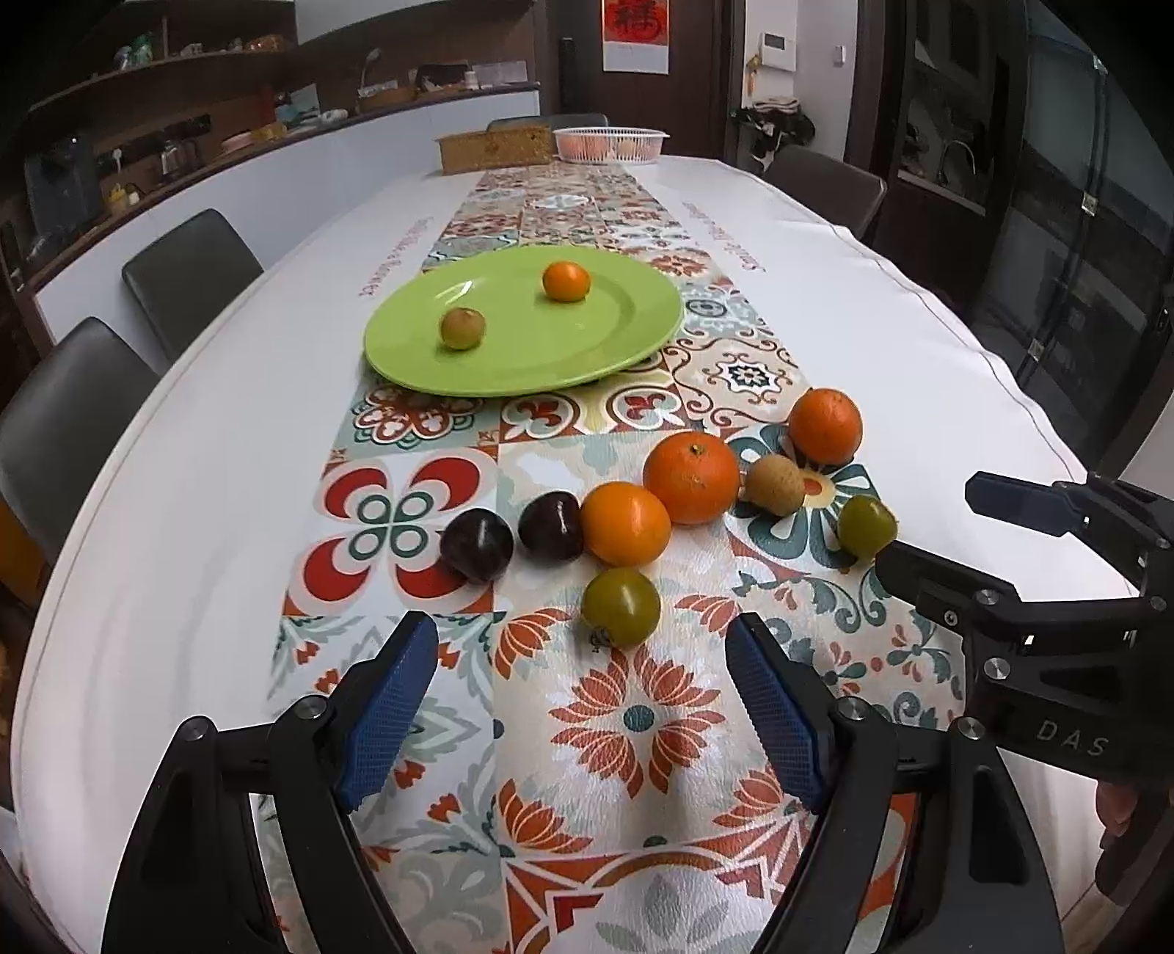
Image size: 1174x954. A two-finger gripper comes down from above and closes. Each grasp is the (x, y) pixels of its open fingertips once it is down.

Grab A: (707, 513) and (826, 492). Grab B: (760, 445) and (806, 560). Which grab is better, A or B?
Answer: B

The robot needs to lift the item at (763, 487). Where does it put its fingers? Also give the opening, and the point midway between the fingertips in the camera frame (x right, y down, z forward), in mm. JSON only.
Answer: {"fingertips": [[744, 462], [797, 539]], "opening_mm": 47, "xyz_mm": [85, 0, 190]}

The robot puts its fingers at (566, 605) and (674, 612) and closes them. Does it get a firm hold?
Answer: Yes

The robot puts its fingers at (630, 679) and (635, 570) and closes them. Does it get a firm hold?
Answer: No

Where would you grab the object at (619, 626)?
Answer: [[553, 612], [685, 627]]

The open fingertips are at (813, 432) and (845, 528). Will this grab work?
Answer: No

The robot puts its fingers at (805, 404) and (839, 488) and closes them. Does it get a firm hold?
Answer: Yes

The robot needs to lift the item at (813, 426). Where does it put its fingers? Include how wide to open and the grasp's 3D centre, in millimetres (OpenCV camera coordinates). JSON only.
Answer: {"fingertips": [[768, 415], [869, 469]], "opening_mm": 62, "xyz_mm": [124, -29, 210]}

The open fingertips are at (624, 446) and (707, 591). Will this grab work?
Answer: Yes

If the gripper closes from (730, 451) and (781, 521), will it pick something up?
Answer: No

